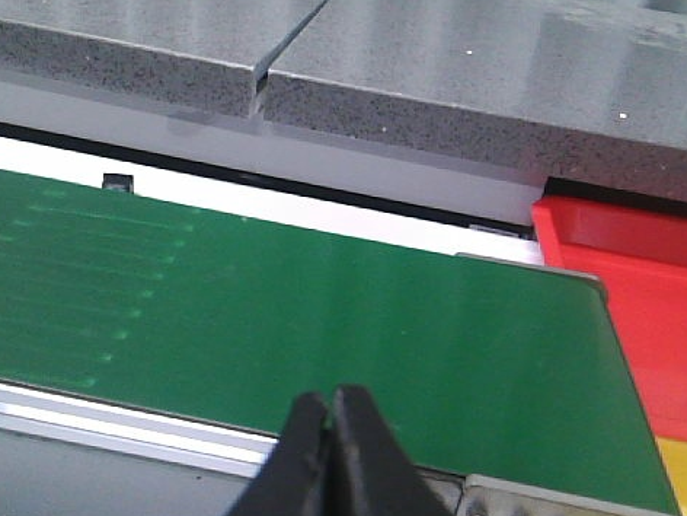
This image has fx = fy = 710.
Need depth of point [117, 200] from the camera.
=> Approximately 37 cm
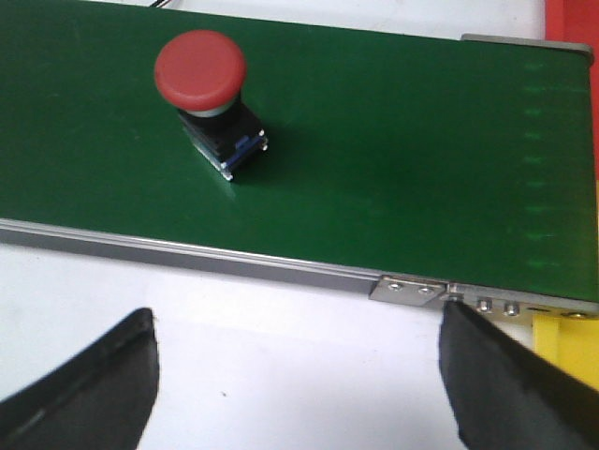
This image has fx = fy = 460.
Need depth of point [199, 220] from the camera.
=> Approximately 25 cm
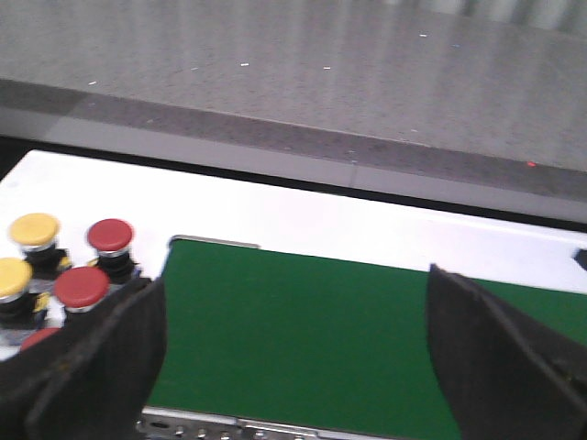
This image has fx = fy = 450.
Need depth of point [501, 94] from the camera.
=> Approximately 68 cm
